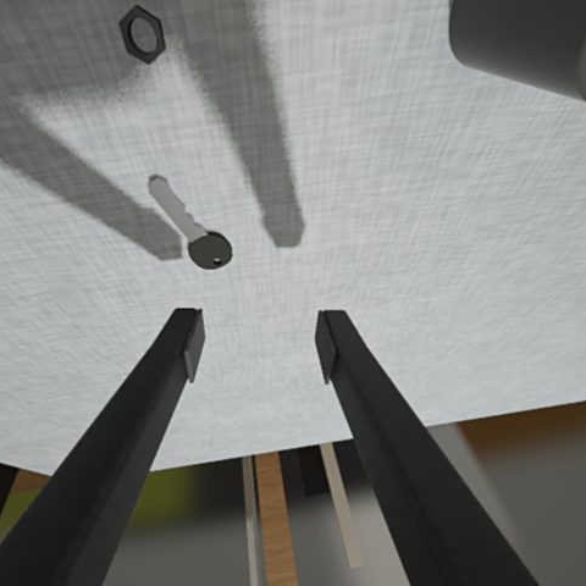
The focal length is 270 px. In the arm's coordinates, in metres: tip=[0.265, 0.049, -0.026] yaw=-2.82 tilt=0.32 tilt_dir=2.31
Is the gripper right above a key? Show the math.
Key: at (194, 233)
Going straight down, the gripper lands at: (250, 261)
Gap right in the image ≈ -0.024 m
Gap up in the image ≈ 0.020 m
Image right, in the arm's axes = (cos(yaw), sin(yaw)) = (cos(-2.82), sin(-2.82)) = (-0.949, -0.316)
Image up, in the arm's axes = (-sin(yaw), cos(yaw)) = (0.316, -0.949)
Move = gap right · image right + gap up · image up = -0.024 · (-0.949, -0.316) + 0.020 · (0.316, -0.949) = (0.029, -0.011) m
Target = tip + move = (0.265, 0.049) + (0.029, -0.011) = (0.294, 0.038) m
Distance to move = √(0.029² + (-0.011)²) = 0.031 m
Lined up (within 0.02 m)? 0.031 ≥ 0.02, so no
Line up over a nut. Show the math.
Nut: at (130, 39)
Going straight down, the gripper lands at: (250, 261)
Gap right in the image ≈ -0.030 m
Gap up in the image ≈ 0.082 m
Image right, in the arm's axes = (cos(yaw), sin(yaw)) = (cos(-2.82), sin(-2.82)) = (-0.949, -0.316)
Image up, in the arm's axes = (-sin(yaw), cos(yaw)) = (0.316, -0.949)
Move = gap right · image right + gap up · image up = -0.030 · (-0.949, -0.316) + 0.082 · (0.316, -0.949) = (0.054, -0.068) m
Target = tip + move = (0.265, 0.049) + (0.054, -0.068) = (0.319, -0.019) m
Distance to move = √(0.054² + (-0.068)²) = 0.087 m
Lined up before moving (within 0.02 m)? 0.087 ≥ 0.02, so no
